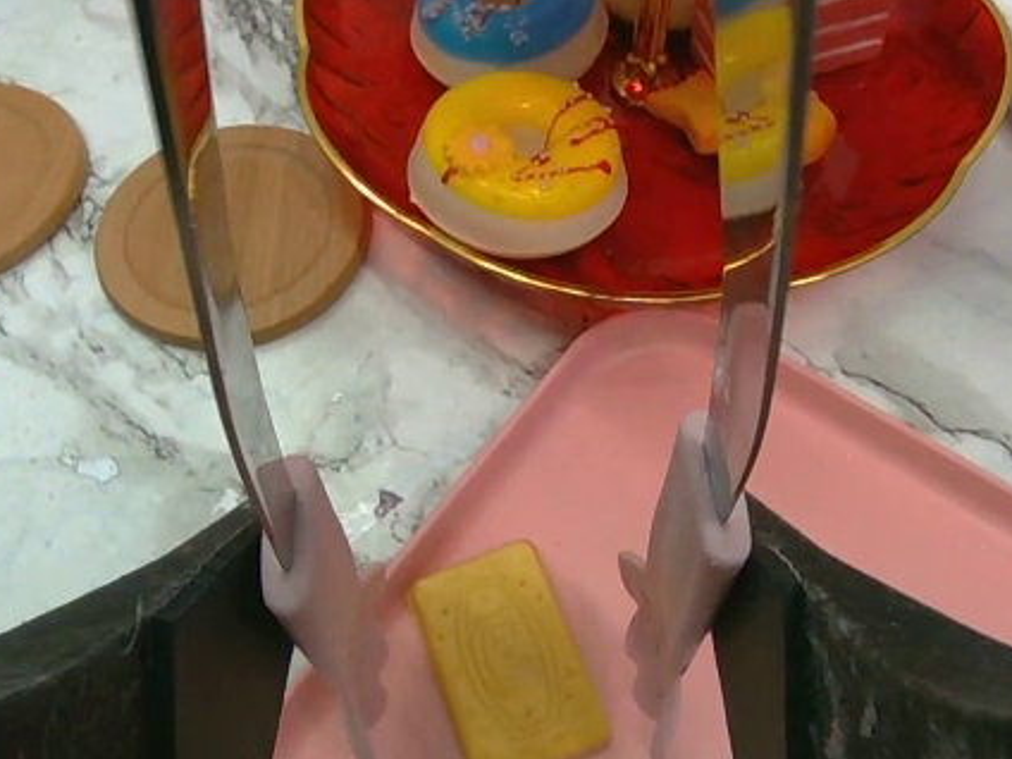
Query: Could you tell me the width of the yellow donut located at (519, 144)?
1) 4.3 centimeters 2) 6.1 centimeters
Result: 2
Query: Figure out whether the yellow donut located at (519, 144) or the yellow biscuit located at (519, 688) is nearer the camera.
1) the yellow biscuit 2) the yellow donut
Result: 1
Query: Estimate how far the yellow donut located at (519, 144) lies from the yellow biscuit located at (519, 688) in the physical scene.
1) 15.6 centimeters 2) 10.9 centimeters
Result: 1
